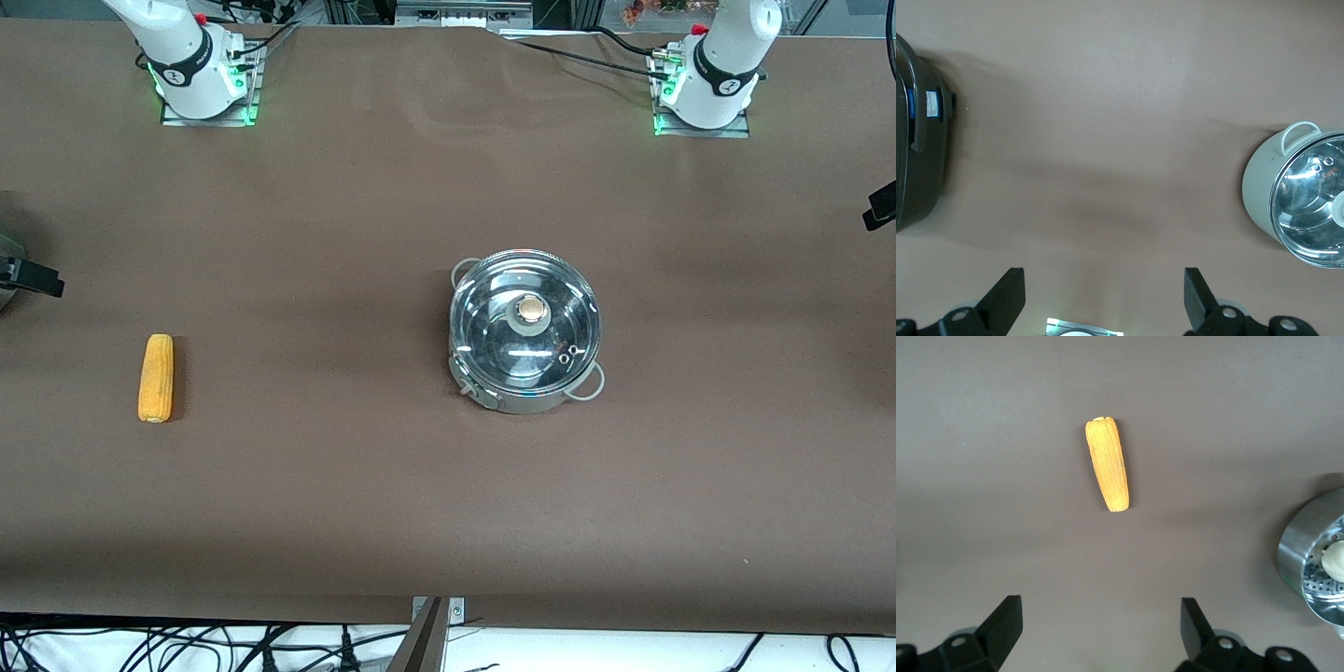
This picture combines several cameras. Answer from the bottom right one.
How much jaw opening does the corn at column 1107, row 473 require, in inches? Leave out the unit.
1.9
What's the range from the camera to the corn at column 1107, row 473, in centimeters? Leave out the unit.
43.0
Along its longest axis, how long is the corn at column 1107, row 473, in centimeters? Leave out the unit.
15.4
